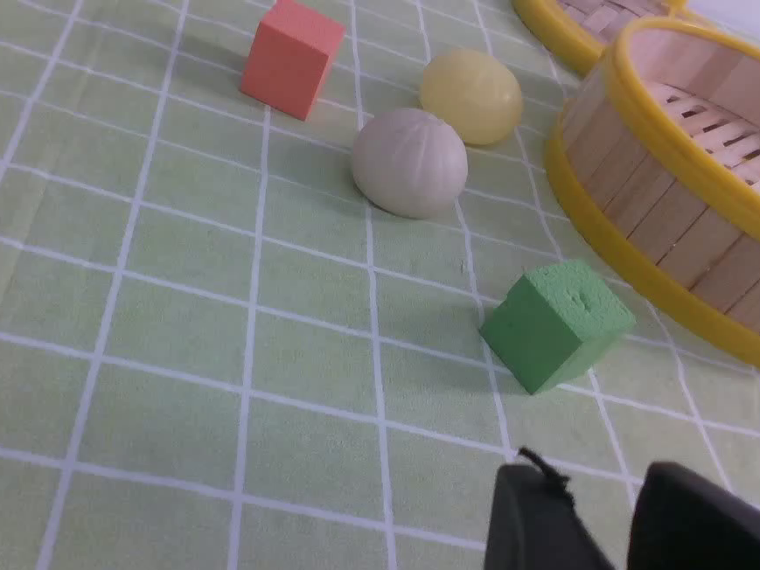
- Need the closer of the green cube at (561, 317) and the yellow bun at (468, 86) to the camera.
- the green cube
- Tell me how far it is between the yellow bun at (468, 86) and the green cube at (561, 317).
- roughly 158 mm
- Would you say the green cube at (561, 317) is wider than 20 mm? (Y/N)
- Y
